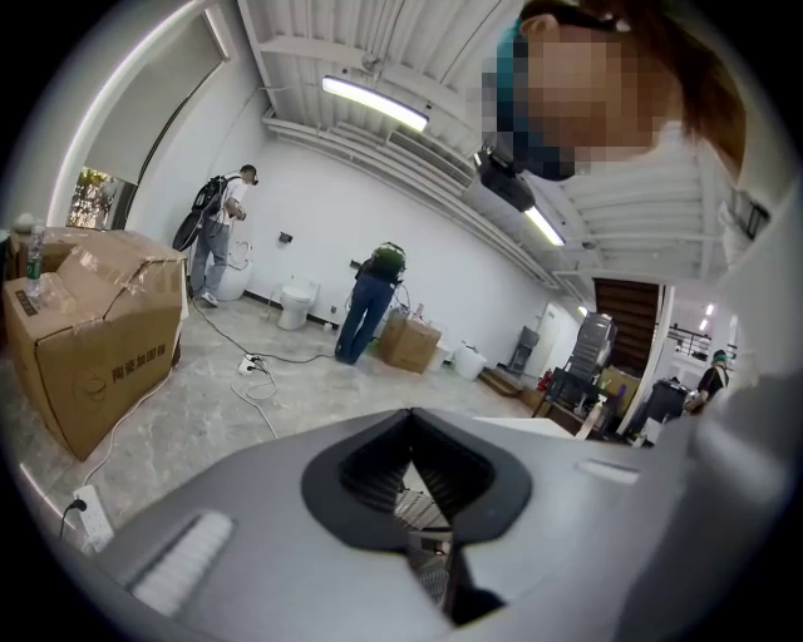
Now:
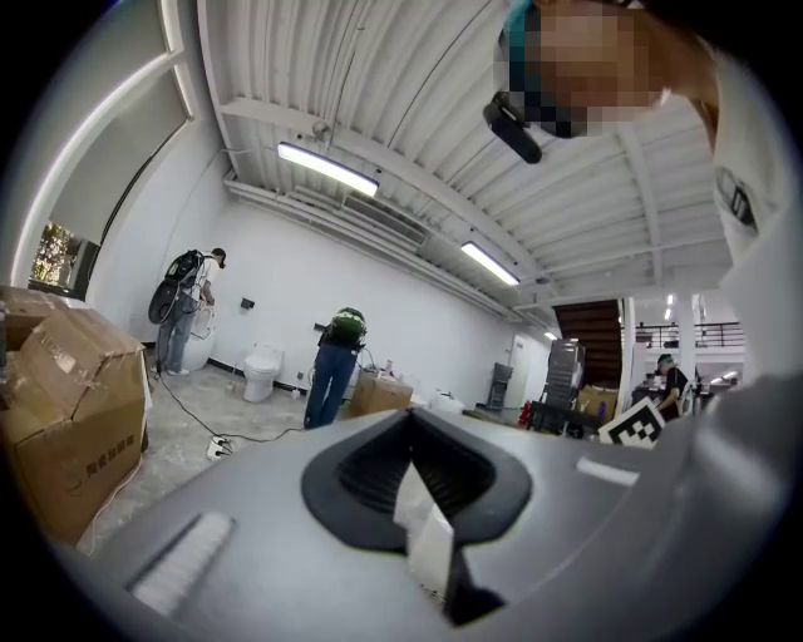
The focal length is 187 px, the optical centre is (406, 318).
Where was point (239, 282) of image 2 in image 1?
[276, 216]
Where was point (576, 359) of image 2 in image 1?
[606, 337]
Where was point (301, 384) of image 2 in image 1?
[334, 318]
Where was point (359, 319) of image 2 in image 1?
[401, 253]
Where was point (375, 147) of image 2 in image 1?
[427, 82]
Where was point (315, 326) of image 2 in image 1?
[351, 263]
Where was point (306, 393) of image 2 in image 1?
[339, 325]
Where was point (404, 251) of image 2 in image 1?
[448, 194]
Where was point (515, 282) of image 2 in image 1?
[560, 243]
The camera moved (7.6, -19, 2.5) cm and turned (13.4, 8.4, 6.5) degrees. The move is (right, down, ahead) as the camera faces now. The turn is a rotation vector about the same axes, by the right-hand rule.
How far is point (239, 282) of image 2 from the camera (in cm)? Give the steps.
Same point in image 1: (276, 216)
Lens distortion: too large to triangulate
Depth by eye ≈ 211.9 cm
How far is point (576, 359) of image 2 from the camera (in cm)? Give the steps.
Same point in image 1: (606, 337)
Lens distortion: too large to triangulate
Depth by eye ≈ 246.3 cm
